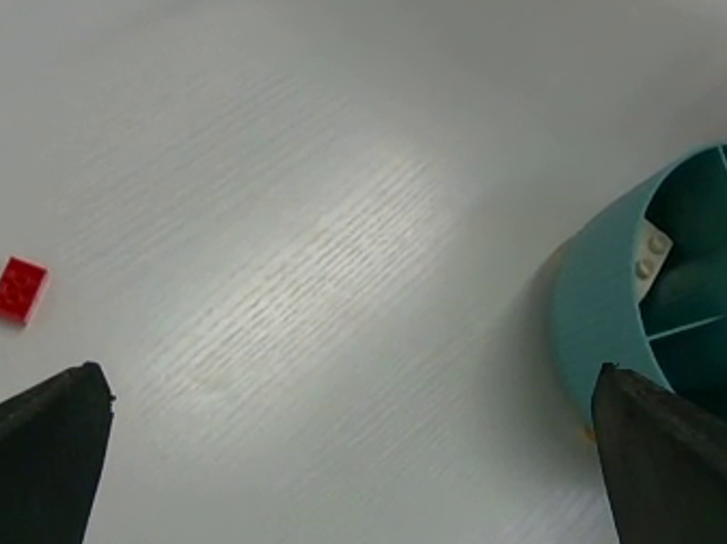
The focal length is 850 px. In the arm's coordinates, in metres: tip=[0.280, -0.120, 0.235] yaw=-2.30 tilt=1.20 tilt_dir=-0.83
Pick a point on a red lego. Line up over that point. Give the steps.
Red lego: at (16, 294)
Going straight down, the gripper lands at: (222, 492)
Error right in the image ≈ -0.091 m
Error up in the image ≈ 0.077 m
Image right, in the arm's axes = (cos(yaw), sin(yaw)) = (cos(-2.30), sin(-2.30)) = (-0.666, -0.746)
Image up, in the arm's axes = (-sin(yaw), cos(yaw)) = (0.746, -0.666)
Move = error right × image right + error up × image up = -0.091 × (-0.666, -0.746) + 0.077 × (0.746, -0.666) = (0.118, 0.017) m
Goal = tip + move = (0.280, -0.120) + (0.118, 0.017) = (0.398, -0.103) m
Distance to move = √(0.118² + 0.017²) = 0.119 m
Lined up before moving (within 0.02 m)? 0.119 ≥ 0.02, so no
